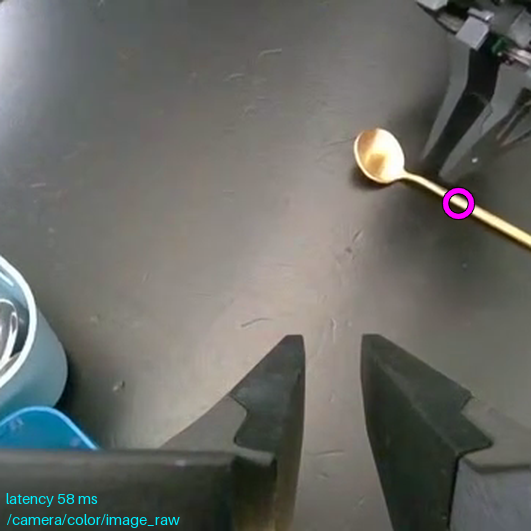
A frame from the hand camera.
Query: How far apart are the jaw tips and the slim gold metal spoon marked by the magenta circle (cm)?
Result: 25.5
